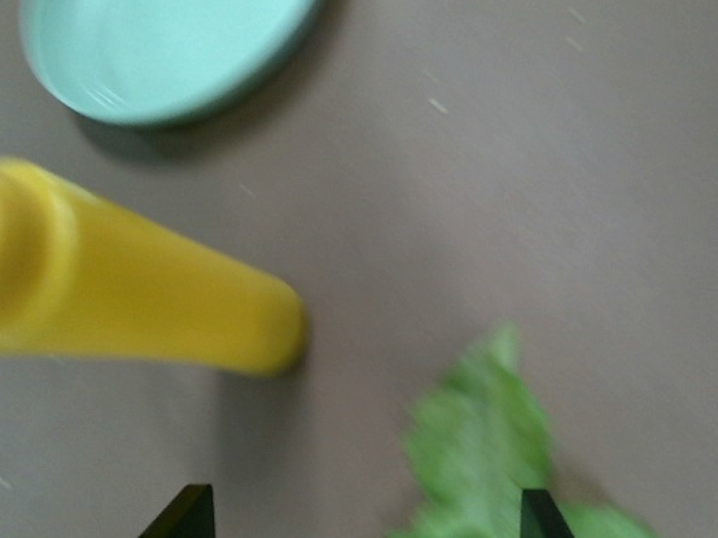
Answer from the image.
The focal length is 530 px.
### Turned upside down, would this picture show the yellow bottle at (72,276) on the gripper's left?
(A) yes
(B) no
(B)

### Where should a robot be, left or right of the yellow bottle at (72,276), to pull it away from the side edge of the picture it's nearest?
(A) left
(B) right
(B)

